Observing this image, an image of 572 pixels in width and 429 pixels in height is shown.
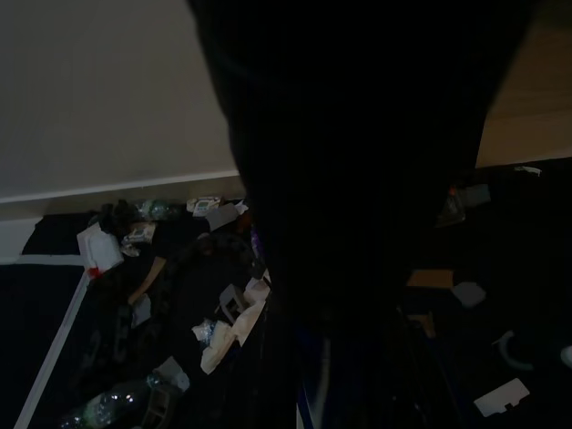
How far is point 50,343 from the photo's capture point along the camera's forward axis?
0.53 m

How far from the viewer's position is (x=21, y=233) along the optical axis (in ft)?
2.26

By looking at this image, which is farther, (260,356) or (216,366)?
(216,366)

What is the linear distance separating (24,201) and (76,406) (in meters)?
0.40

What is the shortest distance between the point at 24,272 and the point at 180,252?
31.2cm

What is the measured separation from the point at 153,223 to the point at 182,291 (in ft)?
0.47

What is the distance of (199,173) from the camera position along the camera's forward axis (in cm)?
57.1

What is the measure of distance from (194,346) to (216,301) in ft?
0.20

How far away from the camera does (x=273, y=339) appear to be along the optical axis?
0.243ft

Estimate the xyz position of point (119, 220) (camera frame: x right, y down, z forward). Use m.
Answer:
(-0.265, 0.011, 0.587)

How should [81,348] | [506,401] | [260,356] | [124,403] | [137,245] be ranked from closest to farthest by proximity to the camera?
[260,356] < [506,401] < [124,403] < [81,348] < [137,245]

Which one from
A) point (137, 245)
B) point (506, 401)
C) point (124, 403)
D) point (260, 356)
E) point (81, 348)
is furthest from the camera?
point (137, 245)

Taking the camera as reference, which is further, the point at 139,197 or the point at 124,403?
the point at 139,197

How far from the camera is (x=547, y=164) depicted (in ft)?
1.49

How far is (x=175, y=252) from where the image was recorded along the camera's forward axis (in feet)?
1.80

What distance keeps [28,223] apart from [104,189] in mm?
211

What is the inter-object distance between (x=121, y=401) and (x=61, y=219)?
1.283ft

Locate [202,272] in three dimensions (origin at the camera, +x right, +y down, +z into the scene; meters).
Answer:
(-0.119, 0.084, 0.526)

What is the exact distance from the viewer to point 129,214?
0.60 meters

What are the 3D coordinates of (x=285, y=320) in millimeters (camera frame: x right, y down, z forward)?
(0, 22, 77)

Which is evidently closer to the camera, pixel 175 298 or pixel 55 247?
pixel 175 298

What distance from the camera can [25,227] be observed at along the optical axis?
0.70 metres

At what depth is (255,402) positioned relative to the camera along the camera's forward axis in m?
0.06
